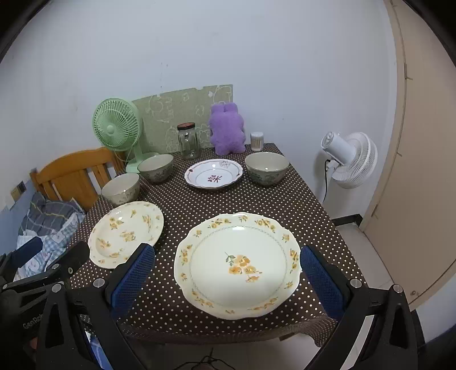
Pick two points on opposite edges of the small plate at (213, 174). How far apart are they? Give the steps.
Physical size: about 17.2 cm
Opposite edges: (184, 175), (242, 172)
Size in pixels = sqrt((242 - 184)^2 + (175 - 172)^2) = 58 px
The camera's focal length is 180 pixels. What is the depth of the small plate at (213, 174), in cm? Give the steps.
Distance = focal length * physical size / size in pixels = 180 * 17.2 / 58 = 53.4 cm
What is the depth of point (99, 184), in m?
0.815
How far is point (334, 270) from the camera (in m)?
0.074
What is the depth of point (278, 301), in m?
0.203
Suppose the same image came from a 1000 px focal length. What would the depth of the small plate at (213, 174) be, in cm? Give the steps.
Distance = focal length * physical size / size in pixels = 1000 * 17.2 / 58 = 296.6 cm
